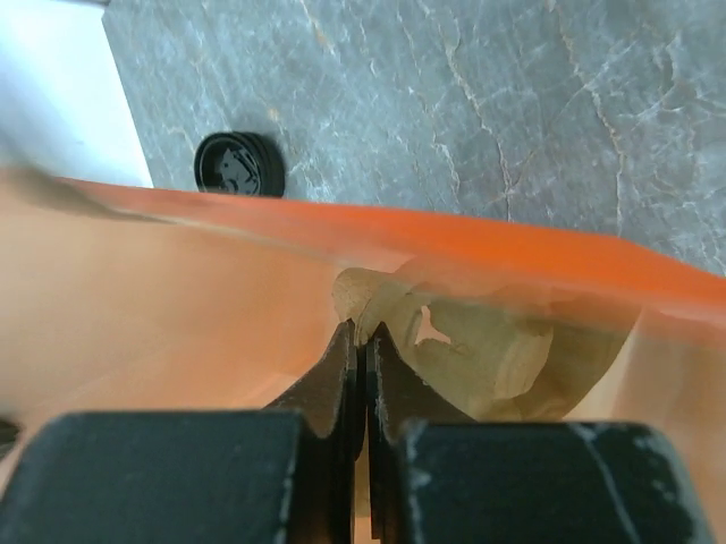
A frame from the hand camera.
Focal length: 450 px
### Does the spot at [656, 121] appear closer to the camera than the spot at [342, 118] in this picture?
yes

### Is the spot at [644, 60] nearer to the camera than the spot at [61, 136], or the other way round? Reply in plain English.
Should be the spot at [644, 60].

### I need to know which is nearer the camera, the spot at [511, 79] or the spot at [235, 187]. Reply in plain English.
Looks like the spot at [511, 79].

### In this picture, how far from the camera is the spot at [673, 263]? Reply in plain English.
Looks like 0.258 metres.

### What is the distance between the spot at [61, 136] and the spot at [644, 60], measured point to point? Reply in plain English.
roughly 0.705 metres

